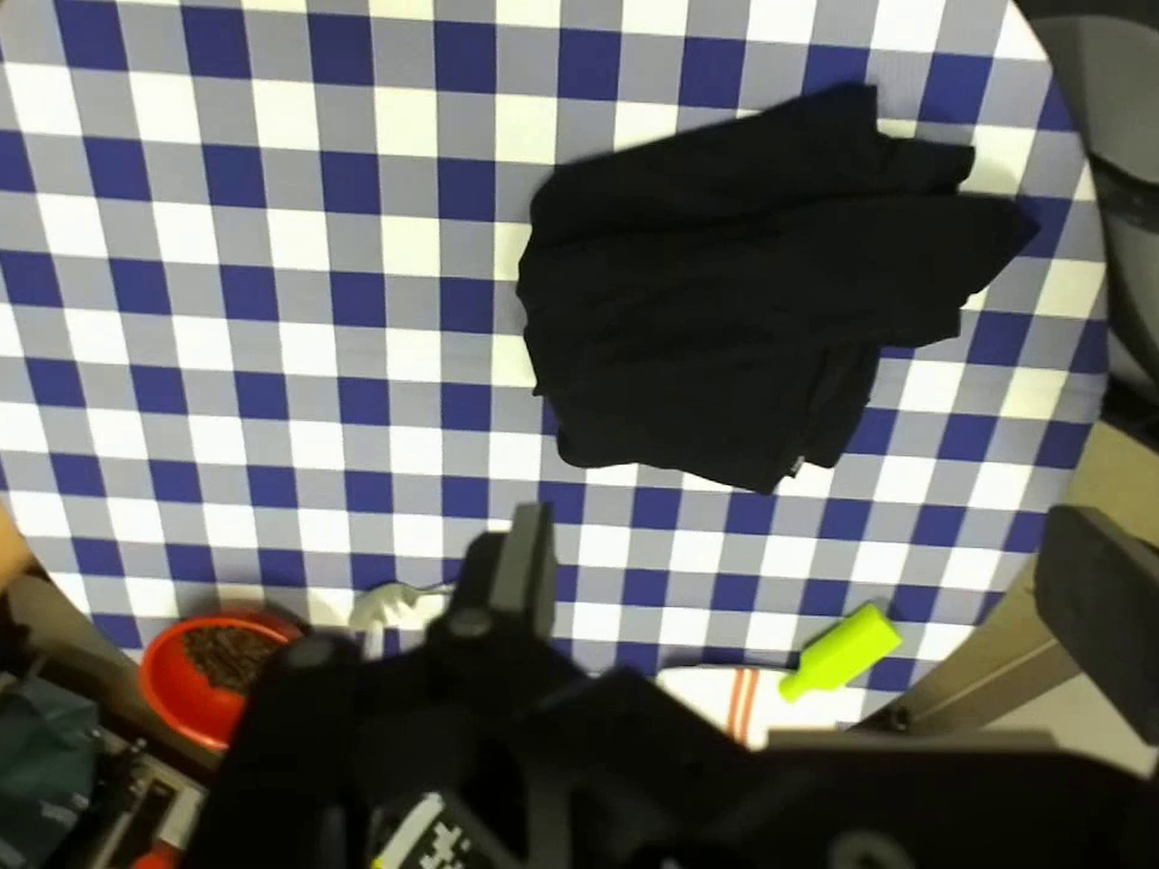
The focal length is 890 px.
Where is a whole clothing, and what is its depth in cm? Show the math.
Pixel: (733, 303)
Endpoints: (534, 367), (1034, 219)
Size in the image = sqrt((1034 - 534)^2 + (367 - 219)^2) = 521 px
Physical size: about 38.1 cm
Depth = focal length * physical size / size in the image = 890 * 38.1 / 521 = 65.1 cm
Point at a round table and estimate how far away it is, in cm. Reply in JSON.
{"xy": [251, 241], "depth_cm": 66.2}
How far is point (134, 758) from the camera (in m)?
2.02
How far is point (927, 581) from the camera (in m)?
0.81
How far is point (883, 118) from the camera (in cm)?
61.5
